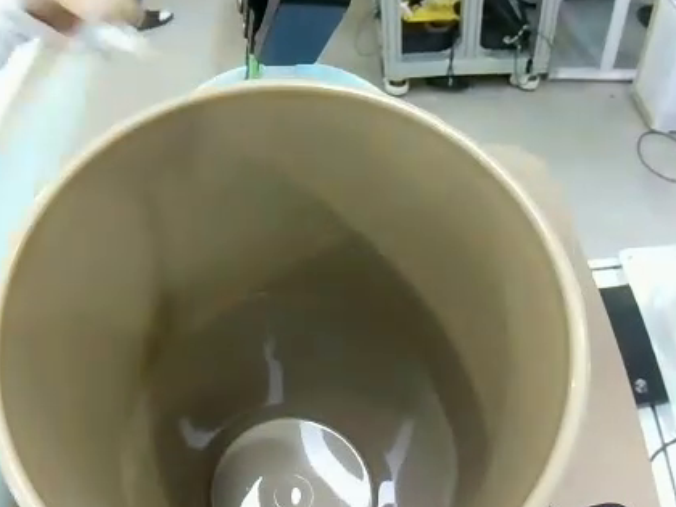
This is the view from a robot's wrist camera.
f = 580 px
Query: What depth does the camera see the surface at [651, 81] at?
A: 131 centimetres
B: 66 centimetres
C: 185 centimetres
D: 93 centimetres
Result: C
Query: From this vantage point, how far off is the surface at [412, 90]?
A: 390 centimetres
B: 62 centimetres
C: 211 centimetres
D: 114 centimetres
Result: C
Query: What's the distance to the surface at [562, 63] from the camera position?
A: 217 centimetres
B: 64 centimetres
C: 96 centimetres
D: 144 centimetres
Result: A
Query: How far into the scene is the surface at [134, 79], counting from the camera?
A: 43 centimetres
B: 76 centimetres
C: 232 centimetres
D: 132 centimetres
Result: C
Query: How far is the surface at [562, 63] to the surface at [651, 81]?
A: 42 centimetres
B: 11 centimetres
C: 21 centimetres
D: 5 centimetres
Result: A
